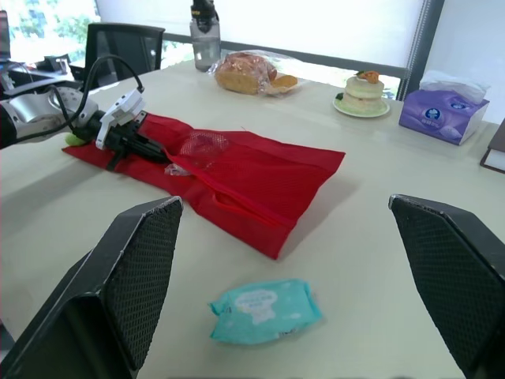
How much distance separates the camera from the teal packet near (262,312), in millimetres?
It's 279 millimetres away.

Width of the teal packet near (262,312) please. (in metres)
About 0.053 metres.

